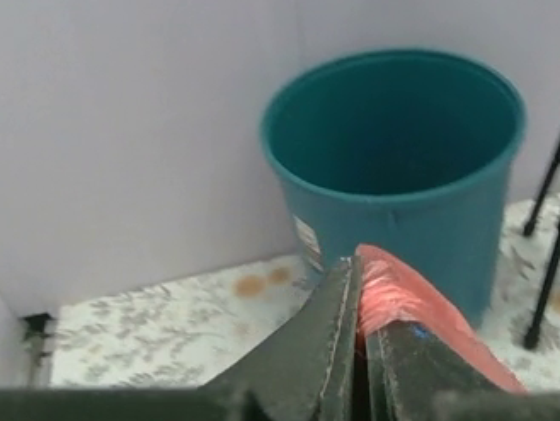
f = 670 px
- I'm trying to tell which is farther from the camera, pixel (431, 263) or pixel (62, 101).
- Pixel (62, 101)
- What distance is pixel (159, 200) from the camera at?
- 32.0 inches
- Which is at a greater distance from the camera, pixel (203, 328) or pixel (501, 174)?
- Pixel (203, 328)
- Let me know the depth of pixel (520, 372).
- 27.2 inches
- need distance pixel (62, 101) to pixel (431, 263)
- 16.2 inches
